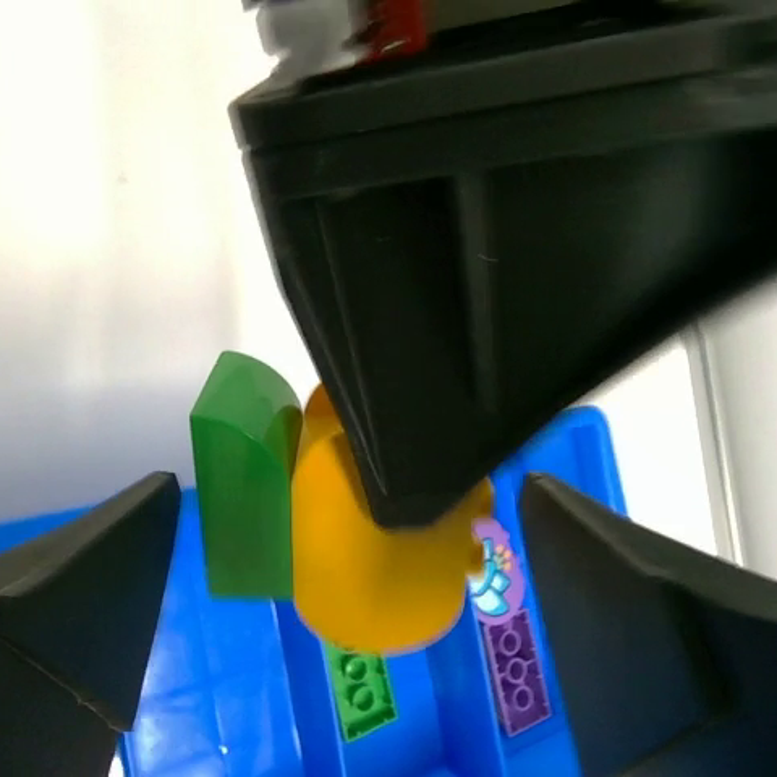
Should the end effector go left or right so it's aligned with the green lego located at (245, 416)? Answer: left
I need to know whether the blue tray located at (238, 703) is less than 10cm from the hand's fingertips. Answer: no
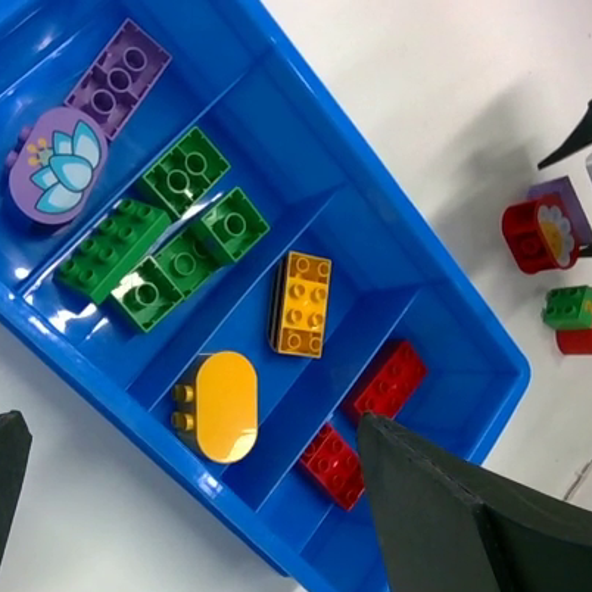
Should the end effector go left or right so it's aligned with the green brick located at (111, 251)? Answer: left
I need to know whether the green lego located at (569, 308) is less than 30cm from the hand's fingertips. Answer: no
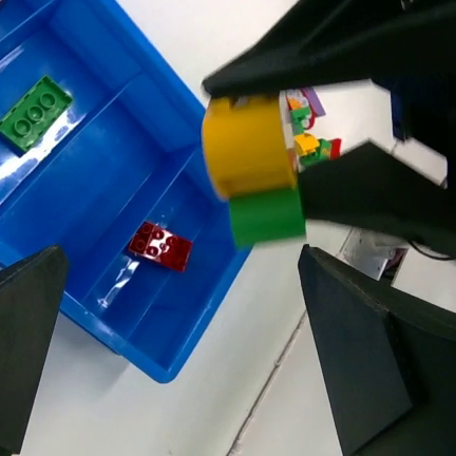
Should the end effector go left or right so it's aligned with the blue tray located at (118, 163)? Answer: left
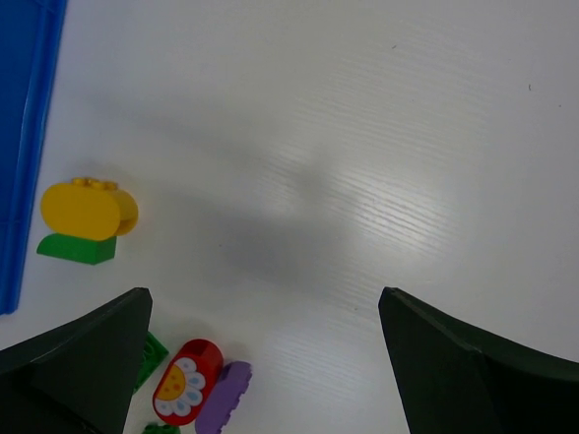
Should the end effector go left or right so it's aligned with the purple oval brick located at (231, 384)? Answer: left
